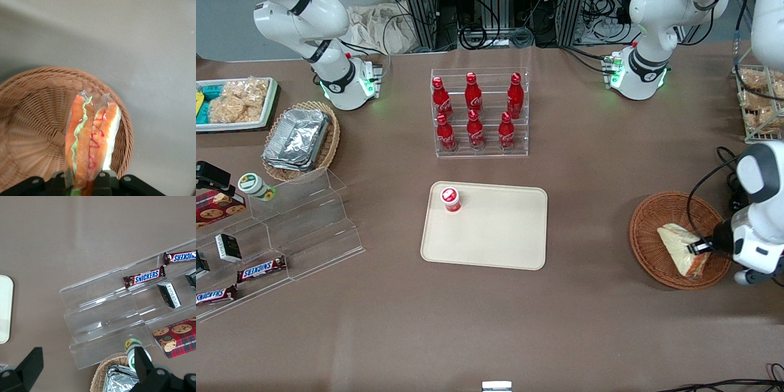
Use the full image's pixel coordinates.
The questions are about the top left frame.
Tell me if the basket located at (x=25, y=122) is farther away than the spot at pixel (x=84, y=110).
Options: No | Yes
Yes

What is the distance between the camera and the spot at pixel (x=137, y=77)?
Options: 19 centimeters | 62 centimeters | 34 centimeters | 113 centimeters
34 centimeters

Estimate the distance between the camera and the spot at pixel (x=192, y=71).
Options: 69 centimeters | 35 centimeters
35 centimeters

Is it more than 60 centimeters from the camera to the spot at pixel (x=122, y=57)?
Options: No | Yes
No

